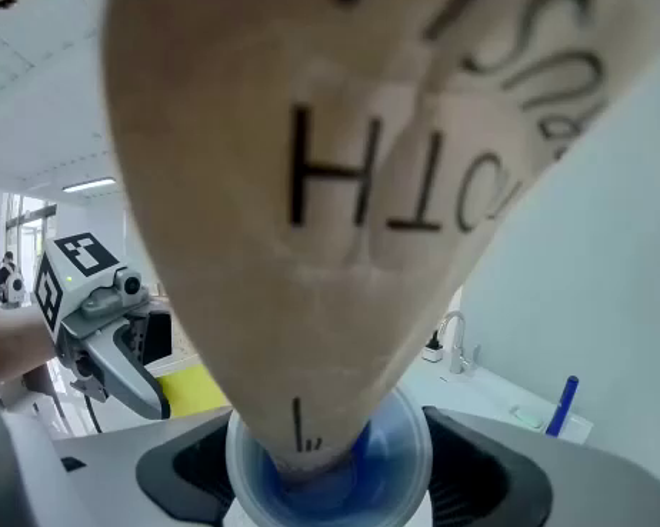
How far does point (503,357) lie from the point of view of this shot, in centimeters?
Point (503,357) sits 65.2 centimeters from the camera.

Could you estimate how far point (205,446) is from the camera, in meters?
In this image, the depth of point (205,446) is roughly 0.055 meters.

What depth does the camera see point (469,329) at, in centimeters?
Point (469,329) has a depth from the camera of 83.7 centimeters.

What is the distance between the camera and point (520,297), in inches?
Looking through the camera, point (520,297) is about 25.1 inches away.

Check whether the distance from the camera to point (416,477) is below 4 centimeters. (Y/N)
N

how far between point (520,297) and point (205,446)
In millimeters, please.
The estimated distance from point (205,446) to point (520,297) is 956 millimeters.

